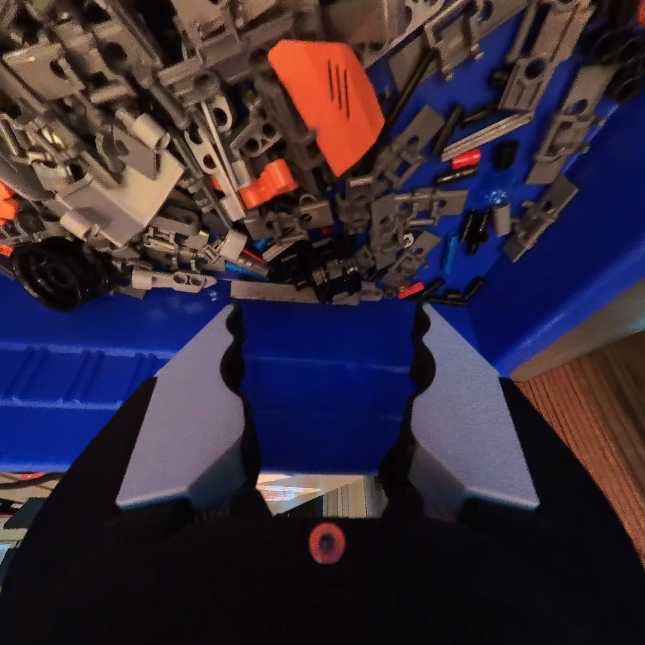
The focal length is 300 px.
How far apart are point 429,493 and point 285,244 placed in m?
0.114

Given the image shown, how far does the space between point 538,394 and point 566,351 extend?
0.186m

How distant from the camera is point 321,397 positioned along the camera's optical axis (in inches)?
5.80

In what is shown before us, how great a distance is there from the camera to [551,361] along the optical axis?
8.89 inches

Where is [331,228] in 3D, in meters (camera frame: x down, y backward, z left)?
(-0.044, -0.144, -0.004)

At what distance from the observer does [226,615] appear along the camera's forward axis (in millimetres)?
40

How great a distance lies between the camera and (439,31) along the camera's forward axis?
9.0cm

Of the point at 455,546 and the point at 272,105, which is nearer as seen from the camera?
the point at 455,546

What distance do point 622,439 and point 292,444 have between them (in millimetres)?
341

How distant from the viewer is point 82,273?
133mm

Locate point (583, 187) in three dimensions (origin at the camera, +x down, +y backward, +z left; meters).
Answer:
(-0.053, -0.118, -0.103)

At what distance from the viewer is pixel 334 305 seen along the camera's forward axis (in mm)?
177

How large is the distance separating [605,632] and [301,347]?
13.4 centimetres

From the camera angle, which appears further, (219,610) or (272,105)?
(272,105)

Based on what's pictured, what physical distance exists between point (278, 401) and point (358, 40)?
13.1 cm

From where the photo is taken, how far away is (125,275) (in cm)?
15.8

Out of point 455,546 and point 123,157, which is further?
point 123,157

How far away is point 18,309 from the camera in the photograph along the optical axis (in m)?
0.149

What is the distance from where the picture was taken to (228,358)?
98 mm

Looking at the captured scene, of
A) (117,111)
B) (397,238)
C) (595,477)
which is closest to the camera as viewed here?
(117,111)

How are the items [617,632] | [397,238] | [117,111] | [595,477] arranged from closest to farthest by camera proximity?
[617,632] → [117,111] → [397,238] → [595,477]

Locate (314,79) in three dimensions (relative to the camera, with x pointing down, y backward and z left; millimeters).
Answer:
(-66, -85, 2)

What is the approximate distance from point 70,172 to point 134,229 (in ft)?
0.084
